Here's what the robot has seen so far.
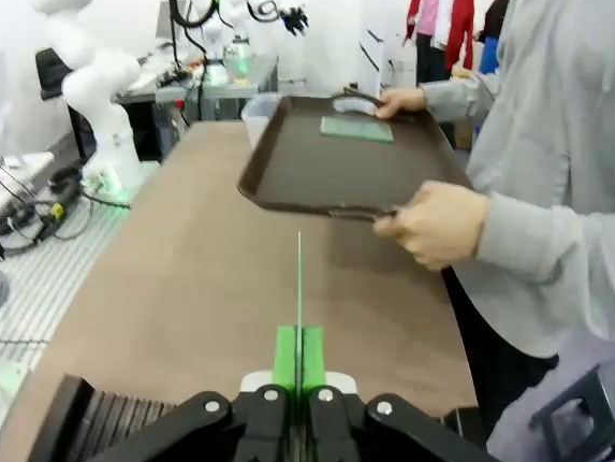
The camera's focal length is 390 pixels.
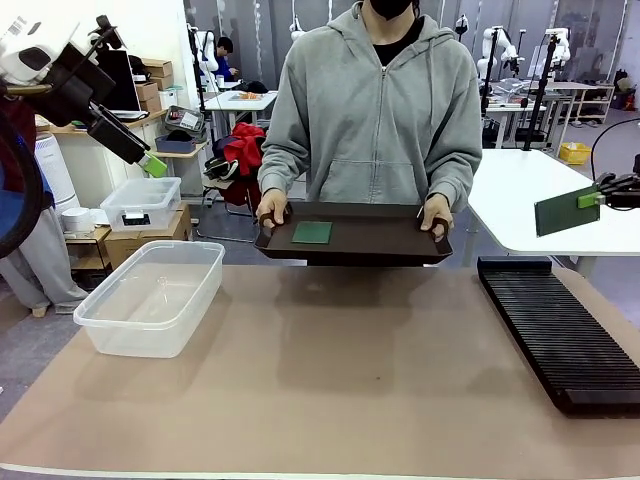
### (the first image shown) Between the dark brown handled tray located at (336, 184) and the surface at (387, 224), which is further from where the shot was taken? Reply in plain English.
Of the surface at (387, 224) and the dark brown handled tray located at (336, 184), the more remote from the camera is the dark brown handled tray located at (336, 184).

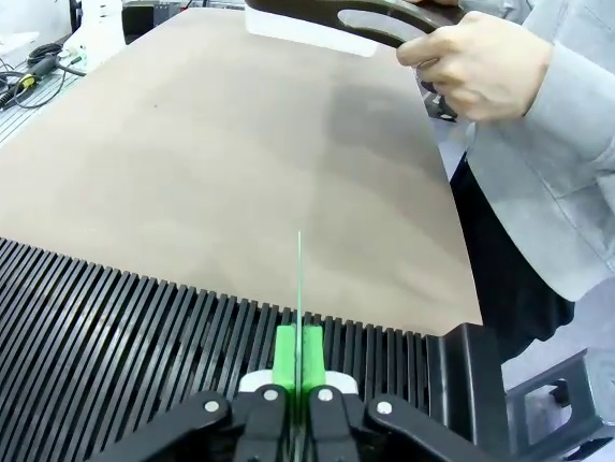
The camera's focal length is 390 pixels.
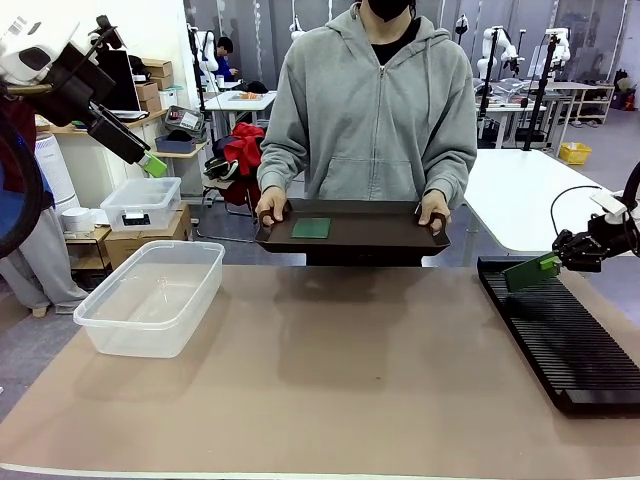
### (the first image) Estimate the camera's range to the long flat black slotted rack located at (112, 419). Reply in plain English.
From the look of it, the long flat black slotted rack located at (112, 419) is 362 mm from the camera.

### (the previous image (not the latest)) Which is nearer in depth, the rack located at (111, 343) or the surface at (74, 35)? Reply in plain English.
From the camera's viewpoint, the closer of the rack located at (111, 343) and the surface at (74, 35) is the rack located at (111, 343).

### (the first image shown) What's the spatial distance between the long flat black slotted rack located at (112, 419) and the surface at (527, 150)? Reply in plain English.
distance from the long flat black slotted rack located at (112, 419) to the surface at (527, 150) is roughly 595 mm

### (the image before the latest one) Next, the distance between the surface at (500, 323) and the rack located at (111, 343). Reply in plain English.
Between the surface at (500, 323) and the rack located at (111, 343), the distance is 459 mm.

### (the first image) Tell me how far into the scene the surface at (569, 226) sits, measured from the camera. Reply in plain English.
The distance from the camera to the surface at (569, 226) is 309 mm.

